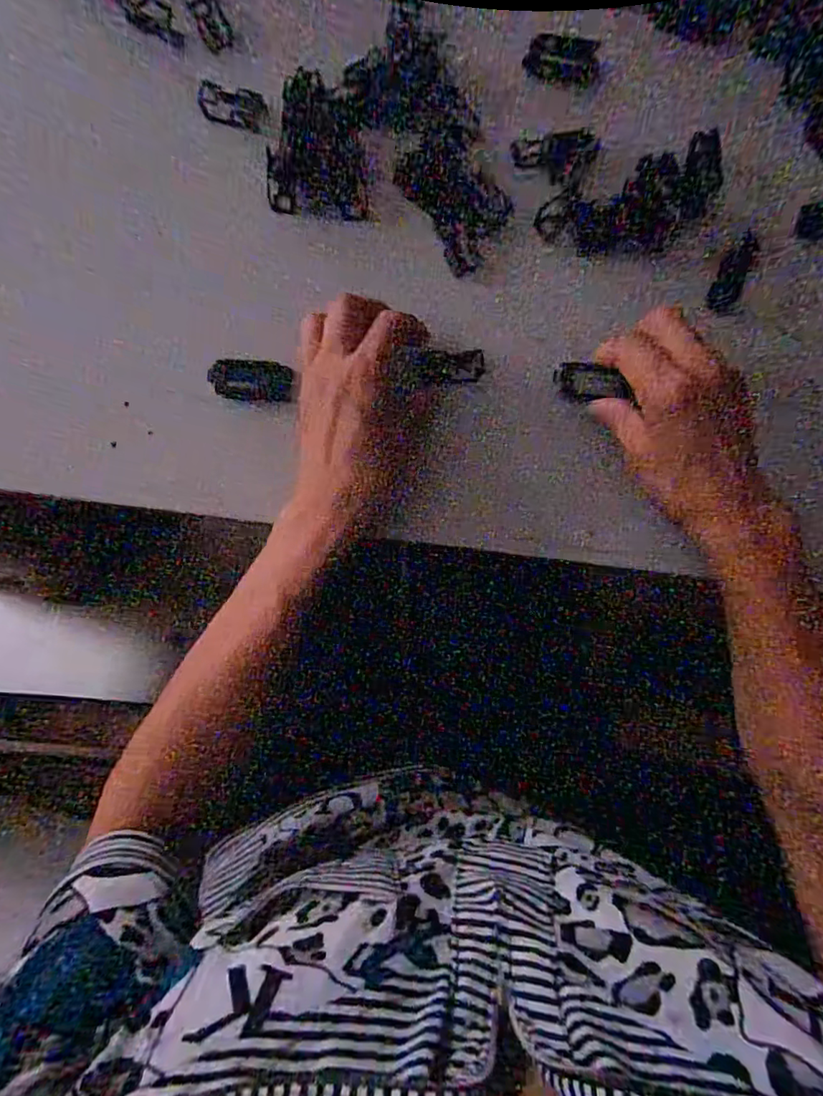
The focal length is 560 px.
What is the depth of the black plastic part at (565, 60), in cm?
37.6
